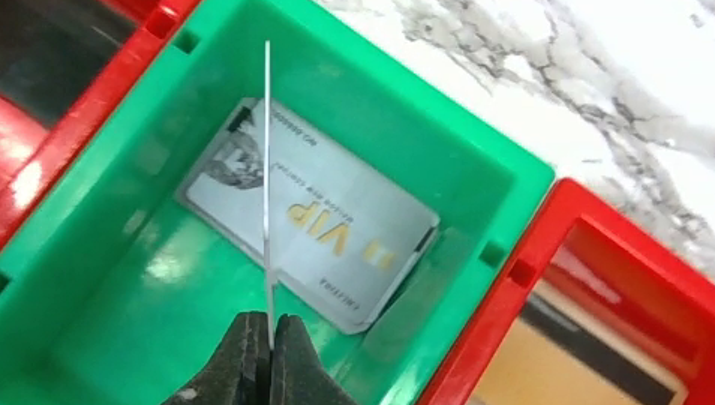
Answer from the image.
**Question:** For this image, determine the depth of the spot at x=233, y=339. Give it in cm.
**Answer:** I'd estimate 12.1 centimeters.

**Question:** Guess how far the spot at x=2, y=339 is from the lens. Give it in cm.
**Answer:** Roughly 18.3 centimeters from the viewpoint.

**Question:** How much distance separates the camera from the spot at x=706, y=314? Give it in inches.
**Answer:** Approximately 8.2 inches.

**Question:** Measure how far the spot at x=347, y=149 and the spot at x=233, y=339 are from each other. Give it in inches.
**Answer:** roughly 6.0 inches

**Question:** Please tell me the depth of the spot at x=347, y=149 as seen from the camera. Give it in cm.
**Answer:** Looks like 26.4 centimeters.

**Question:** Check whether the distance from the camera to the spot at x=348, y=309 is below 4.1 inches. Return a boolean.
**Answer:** false

